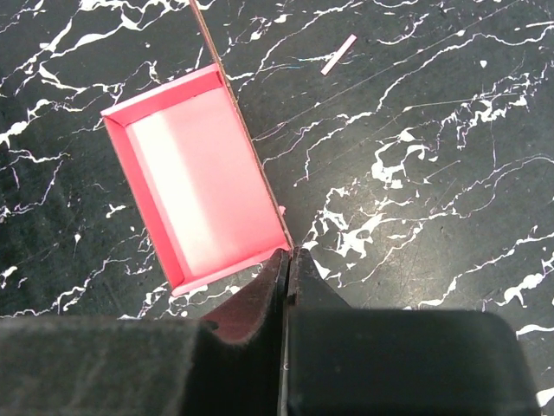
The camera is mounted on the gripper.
- What's the 3D distance pixel (134,156) to pixel (89,276)?
- ~9.3 cm
- Looking at this photo, what's the depth of pixel (89,276)?
- I'd say 28.4 cm.
- Say the depth of pixel (104,176).
- That's 28.7 cm.
- How far off is pixel (13,87) from whoever took this picture?
- Looks like 30.5 cm.
- Is pixel (550,270) farther from the camera than pixel (61,215), or is it the other way around?
- Pixel (61,215) is the more distant one.
